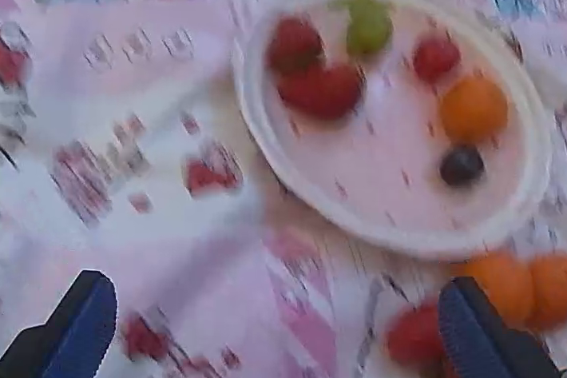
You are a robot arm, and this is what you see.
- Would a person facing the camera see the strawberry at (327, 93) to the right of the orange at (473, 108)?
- yes
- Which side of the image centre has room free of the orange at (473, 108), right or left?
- left
